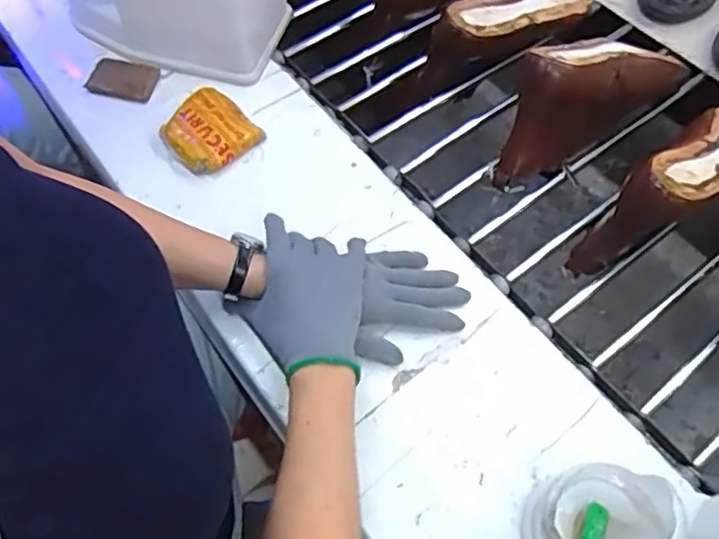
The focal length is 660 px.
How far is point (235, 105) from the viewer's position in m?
0.723

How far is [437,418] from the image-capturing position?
1.803 ft

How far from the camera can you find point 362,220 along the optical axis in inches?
26.40

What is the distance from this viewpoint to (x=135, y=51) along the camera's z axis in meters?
0.746

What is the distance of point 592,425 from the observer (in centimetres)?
55.2

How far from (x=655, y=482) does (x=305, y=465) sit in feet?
0.803

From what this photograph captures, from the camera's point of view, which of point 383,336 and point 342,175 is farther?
point 342,175

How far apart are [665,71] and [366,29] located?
0.381 metres

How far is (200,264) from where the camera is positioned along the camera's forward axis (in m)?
0.542

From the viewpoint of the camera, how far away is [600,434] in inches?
21.59

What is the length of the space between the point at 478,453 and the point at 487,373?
0.070 m

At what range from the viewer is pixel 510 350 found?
582mm

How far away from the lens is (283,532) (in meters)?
0.394

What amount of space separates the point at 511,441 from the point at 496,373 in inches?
2.31

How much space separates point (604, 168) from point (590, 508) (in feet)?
2.007

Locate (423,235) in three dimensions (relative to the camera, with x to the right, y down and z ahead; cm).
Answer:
(6.3, -3.3, 64.6)

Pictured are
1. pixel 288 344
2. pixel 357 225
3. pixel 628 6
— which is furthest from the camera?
pixel 628 6

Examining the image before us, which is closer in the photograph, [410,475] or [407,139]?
[410,475]

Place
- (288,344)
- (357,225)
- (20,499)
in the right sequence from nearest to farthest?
(20,499), (288,344), (357,225)

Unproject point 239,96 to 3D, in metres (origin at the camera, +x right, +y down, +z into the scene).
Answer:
(-0.136, -0.196, 0.742)

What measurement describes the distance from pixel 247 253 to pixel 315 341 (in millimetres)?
102

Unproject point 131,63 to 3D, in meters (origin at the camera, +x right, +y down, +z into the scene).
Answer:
(-0.261, -0.236, 0.750)
